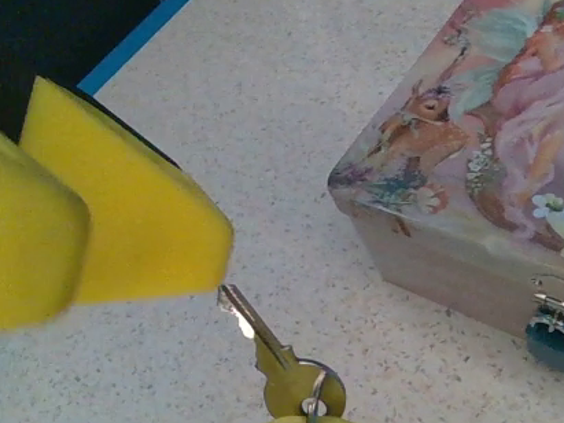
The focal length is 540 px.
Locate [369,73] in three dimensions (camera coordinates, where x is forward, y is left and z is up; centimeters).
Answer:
(46.2, -7.5, 11.7)

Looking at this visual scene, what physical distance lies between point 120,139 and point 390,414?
0.218m

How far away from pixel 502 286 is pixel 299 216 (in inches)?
7.31

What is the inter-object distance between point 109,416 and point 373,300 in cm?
19.4

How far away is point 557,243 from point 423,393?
0.115 meters

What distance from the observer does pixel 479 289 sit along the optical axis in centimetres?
24.9

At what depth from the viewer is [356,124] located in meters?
0.430

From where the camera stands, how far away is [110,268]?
0.388 ft

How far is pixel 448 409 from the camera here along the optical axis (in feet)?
0.868

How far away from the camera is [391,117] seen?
0.285 metres

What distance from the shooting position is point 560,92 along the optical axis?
0.249 meters

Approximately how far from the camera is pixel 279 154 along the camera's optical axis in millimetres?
448

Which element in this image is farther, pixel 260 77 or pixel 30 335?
pixel 260 77

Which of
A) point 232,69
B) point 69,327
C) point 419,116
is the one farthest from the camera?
point 232,69

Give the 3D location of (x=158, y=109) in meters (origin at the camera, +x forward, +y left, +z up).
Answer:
(0.582, 0.130, 0.108)

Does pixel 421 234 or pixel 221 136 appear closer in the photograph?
pixel 421 234

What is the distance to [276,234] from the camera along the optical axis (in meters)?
0.394

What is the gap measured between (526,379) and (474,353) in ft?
0.095

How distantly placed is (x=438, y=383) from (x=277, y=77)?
338 mm

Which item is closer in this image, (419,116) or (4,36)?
(419,116)

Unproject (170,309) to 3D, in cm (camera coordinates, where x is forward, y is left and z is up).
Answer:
(39.2, 8.1, -7.2)

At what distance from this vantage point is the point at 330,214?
38.2 centimetres

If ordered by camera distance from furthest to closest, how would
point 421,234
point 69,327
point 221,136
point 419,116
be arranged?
point 221,136, point 69,327, point 419,116, point 421,234
